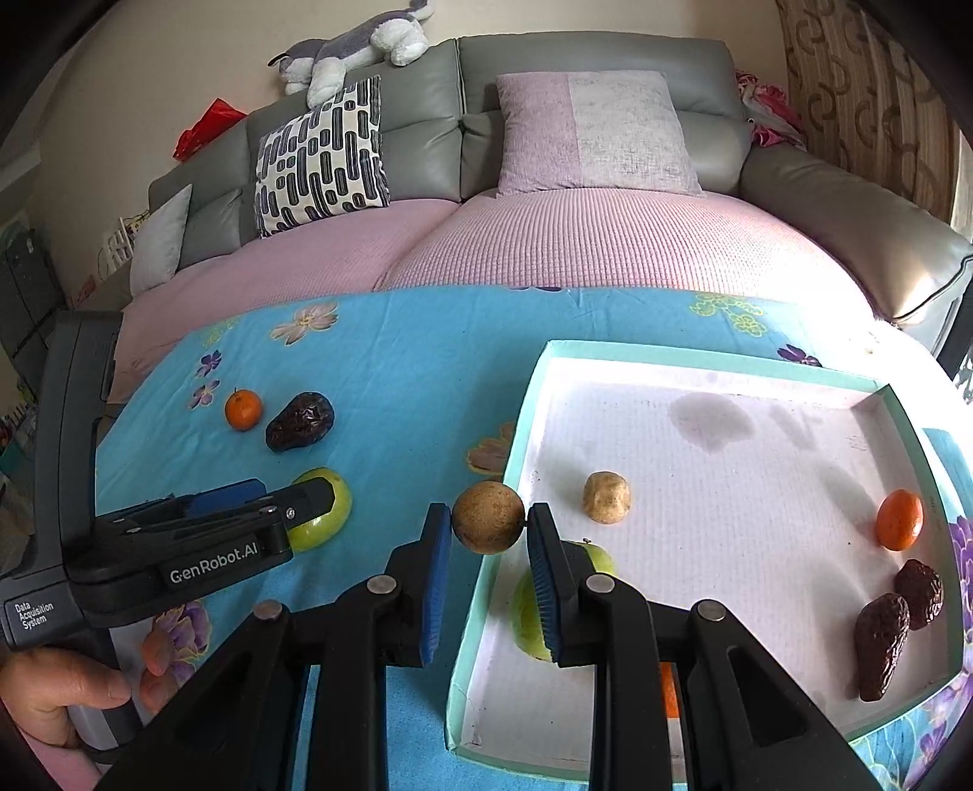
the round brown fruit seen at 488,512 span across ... 2.3 centimeters.
